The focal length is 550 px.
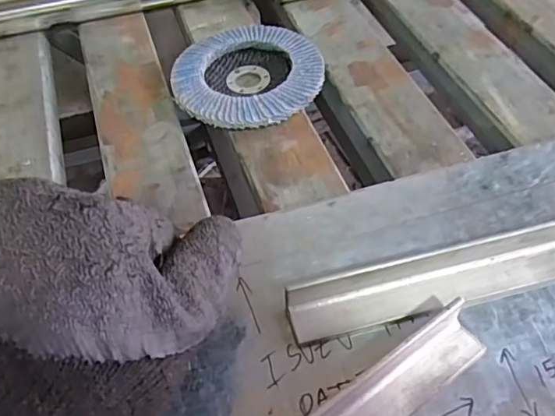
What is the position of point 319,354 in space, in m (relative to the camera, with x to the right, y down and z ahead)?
(0.018, 0.062, 0.234)

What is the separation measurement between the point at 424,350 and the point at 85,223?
0.478 ft

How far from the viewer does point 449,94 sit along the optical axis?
37.0cm

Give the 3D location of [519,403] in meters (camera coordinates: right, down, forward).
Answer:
(0.095, 0.077, 0.220)

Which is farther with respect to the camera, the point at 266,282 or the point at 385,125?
the point at 385,125

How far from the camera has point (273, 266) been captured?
0.867 ft

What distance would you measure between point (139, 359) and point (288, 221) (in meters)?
0.13

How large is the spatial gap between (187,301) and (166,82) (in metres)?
0.21

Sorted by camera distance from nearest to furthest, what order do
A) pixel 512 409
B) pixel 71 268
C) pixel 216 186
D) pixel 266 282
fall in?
pixel 71 268 → pixel 512 409 → pixel 266 282 → pixel 216 186

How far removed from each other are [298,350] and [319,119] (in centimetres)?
15.3

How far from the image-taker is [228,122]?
0.33 metres

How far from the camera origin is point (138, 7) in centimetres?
40.8

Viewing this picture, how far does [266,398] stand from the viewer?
0.22m

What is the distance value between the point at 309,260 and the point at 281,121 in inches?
3.90

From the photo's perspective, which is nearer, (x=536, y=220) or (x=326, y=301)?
(x=326, y=301)

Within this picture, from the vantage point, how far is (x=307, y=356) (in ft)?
0.77

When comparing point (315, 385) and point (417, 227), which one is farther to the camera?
point (417, 227)

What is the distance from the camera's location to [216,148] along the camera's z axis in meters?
0.32

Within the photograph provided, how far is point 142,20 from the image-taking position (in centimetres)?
40.3

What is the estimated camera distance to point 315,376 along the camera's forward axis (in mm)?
228

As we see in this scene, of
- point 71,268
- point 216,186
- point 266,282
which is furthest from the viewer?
point 216,186

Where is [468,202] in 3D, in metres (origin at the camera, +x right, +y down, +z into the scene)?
(0.098, -0.003, 0.286)

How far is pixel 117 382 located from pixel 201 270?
5.5cm
